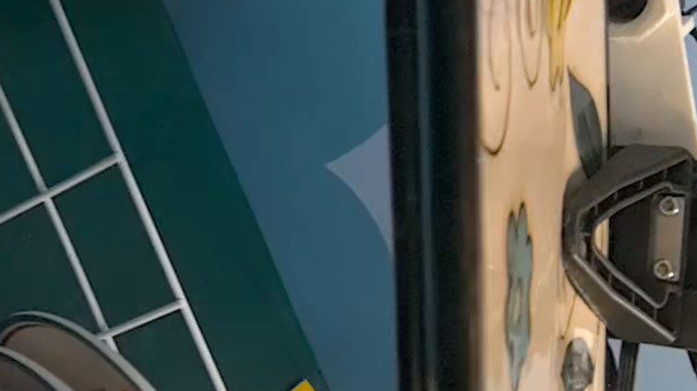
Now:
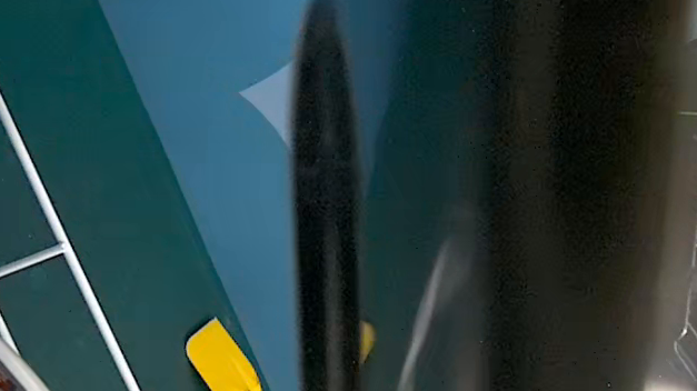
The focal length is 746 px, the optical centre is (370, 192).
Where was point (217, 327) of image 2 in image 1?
[307, 388]
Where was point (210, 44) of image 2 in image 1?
[298, 122]
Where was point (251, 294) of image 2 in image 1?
[337, 360]
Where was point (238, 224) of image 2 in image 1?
[325, 291]
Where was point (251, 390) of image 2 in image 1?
out of view
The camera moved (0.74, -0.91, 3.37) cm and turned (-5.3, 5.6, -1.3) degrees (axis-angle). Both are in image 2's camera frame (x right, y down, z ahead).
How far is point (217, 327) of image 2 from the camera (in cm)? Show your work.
Same point in image 1: (307, 388)
Lens distortion: small, but non-square pixels can throw off triangulation
Depth ≈ 69.5 cm
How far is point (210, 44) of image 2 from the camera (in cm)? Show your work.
Same point in image 1: (298, 122)
Lens distortion: small, but non-square pixels can throw off triangulation
Depth ≈ 73.1 cm
